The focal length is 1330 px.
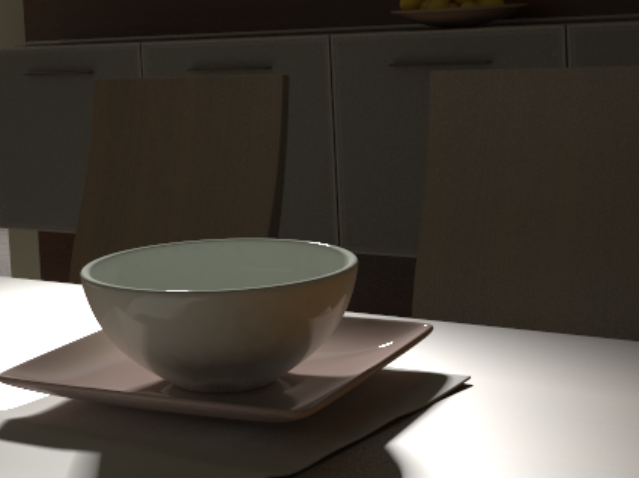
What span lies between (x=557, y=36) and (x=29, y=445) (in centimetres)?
235

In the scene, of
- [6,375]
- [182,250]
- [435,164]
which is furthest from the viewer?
[435,164]

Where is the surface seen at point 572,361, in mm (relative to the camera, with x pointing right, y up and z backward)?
(218, -105, -1220)

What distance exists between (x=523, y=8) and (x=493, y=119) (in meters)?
1.84

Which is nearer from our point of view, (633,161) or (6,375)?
(6,375)

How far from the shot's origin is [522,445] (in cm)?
100

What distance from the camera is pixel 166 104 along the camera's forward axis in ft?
6.62

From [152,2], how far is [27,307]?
2741 millimetres

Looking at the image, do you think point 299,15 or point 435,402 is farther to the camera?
point 299,15

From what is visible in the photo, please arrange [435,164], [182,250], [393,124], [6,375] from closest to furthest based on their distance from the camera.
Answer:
1. [6,375]
2. [182,250]
3. [435,164]
4. [393,124]

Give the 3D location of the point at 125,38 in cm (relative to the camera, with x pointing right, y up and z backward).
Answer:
(-61, 64, -418)

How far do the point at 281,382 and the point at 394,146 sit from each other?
7.52 ft

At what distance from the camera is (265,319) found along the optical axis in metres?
1.03

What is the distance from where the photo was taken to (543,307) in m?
1.70

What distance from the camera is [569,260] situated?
1.69 meters

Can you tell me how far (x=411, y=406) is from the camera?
3.57ft

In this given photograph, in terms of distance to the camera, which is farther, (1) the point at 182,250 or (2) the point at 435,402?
(1) the point at 182,250

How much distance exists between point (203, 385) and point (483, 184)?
763 millimetres

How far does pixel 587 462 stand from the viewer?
966 millimetres

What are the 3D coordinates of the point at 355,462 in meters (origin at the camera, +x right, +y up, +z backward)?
(0.02, -0.16, -0.97)

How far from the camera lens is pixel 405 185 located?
3393 millimetres

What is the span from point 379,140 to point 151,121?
1437 mm

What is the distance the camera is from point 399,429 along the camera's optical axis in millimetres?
1045
